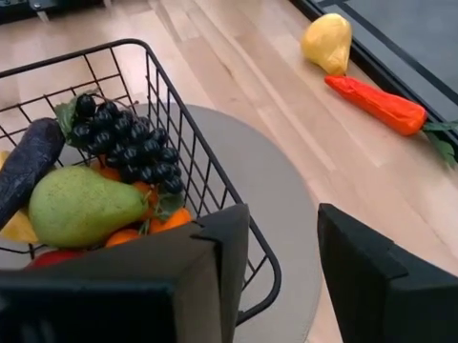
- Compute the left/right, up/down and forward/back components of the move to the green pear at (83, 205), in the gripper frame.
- 6.0in to the left, then 2.5in down, then 5.5in forward
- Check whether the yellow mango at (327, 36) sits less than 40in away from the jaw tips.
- yes
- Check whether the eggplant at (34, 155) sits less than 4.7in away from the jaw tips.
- no
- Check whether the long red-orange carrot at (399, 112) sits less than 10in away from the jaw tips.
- no
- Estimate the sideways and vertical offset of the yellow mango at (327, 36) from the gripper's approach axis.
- 4.3in to the right, then 3.3in up
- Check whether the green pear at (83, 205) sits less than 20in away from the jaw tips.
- yes
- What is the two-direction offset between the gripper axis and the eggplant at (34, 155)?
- 8.1in to the left, then 1.1in down
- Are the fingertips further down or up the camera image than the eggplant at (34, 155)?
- down
